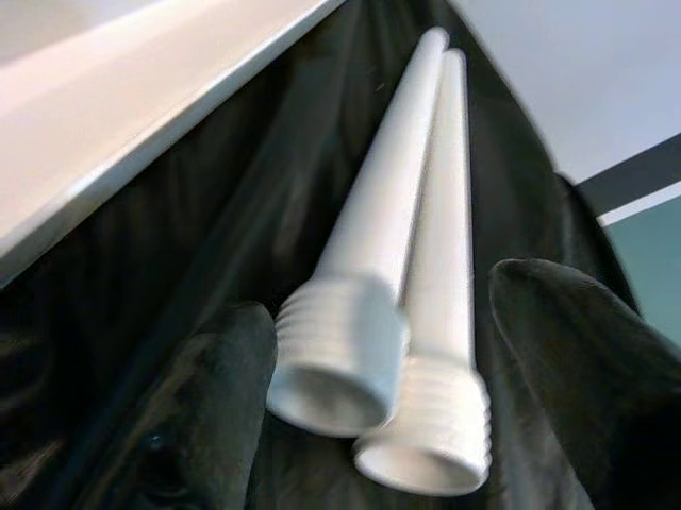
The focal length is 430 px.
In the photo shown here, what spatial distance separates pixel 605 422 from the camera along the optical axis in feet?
0.201

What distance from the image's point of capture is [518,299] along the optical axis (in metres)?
0.085

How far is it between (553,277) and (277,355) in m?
0.059

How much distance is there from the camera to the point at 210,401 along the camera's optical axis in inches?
2.53

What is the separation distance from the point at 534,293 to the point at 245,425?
5.7 centimetres

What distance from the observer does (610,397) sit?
2.37 inches

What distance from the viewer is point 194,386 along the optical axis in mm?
64

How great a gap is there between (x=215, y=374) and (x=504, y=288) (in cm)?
6.2

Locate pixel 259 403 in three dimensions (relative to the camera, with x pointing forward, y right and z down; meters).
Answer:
(0.083, -0.016, 0.030)

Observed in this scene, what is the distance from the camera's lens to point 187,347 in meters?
0.073

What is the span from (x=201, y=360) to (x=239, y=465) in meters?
0.018

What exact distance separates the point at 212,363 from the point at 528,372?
0.195ft

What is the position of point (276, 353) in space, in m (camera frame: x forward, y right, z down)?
(0.096, -0.014, 0.023)

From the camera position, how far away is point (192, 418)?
0.060m

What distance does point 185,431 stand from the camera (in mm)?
58

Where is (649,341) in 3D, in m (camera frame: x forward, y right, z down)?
(0.063, 0.046, 0.014)

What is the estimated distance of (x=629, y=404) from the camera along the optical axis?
58mm
